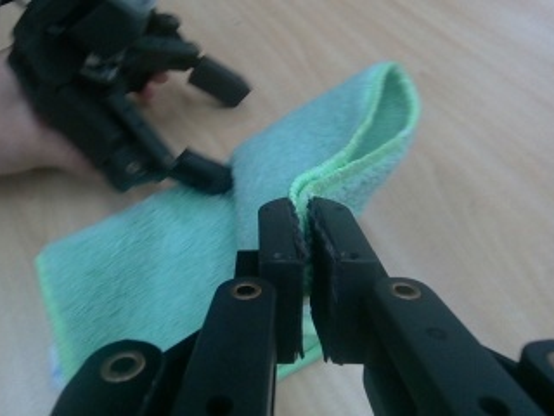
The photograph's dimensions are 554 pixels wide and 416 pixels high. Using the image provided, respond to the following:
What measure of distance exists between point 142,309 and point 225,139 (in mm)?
127

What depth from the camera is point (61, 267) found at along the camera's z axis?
202 millimetres

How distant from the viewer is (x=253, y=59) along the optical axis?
0.31 meters

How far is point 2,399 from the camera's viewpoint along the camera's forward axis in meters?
0.19

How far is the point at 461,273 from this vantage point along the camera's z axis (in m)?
0.21

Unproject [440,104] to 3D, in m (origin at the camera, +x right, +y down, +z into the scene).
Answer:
(0.116, -0.073, 0.270)

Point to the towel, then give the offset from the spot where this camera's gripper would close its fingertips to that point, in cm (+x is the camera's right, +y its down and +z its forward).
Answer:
(163, 252), offset (-7.1, 1.9, 10.3)

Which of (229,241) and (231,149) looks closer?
(229,241)

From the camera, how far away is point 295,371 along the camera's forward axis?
0.19 m

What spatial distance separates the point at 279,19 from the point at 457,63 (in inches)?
6.02

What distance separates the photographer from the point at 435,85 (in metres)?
0.28

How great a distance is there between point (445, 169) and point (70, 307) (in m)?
0.23

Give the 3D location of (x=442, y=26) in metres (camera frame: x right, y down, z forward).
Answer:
(0.137, -0.151, 0.314)

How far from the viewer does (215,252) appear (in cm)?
21.6

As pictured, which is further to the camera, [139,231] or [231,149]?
[231,149]

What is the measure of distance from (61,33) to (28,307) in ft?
0.49

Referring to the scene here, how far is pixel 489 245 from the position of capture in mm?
215

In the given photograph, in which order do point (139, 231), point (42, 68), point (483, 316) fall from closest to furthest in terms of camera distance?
point (42, 68) → point (483, 316) → point (139, 231)
